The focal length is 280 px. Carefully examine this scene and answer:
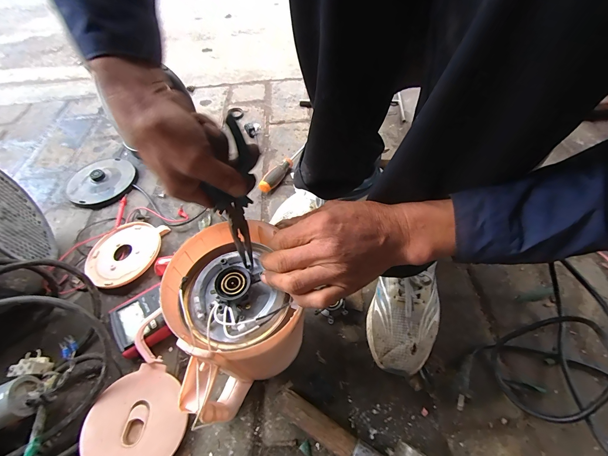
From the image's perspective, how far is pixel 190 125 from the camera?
234mm

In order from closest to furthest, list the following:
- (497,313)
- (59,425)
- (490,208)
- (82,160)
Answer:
(490,208), (59,425), (497,313), (82,160)

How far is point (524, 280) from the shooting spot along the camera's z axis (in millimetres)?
504

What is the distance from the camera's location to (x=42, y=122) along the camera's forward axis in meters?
0.876

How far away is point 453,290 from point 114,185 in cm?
76.5

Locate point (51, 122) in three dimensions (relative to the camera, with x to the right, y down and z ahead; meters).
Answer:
(-0.778, -0.325, 0.877)

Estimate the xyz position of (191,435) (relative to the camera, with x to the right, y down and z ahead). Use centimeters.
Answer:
(-15.5, 28.7, 38.8)

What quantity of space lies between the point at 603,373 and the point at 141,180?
3.093 ft

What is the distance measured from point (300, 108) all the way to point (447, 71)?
740 mm

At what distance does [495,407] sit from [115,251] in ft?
2.273

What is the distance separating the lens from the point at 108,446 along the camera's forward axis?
14.09 inches

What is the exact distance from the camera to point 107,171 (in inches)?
27.33

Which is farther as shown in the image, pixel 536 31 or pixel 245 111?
pixel 245 111

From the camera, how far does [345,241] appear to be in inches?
9.95

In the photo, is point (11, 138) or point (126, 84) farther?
point (11, 138)

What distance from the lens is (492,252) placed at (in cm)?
25.2

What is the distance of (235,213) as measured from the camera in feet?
0.981

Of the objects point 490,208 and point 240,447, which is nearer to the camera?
point 490,208

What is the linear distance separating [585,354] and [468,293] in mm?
179

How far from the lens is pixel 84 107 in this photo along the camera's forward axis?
36.12 inches

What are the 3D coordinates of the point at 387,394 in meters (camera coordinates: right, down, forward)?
(0.122, 0.243, 0.408)

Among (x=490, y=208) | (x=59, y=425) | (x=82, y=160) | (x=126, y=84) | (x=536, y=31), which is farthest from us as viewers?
(x=82, y=160)

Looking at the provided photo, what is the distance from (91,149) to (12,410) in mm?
673
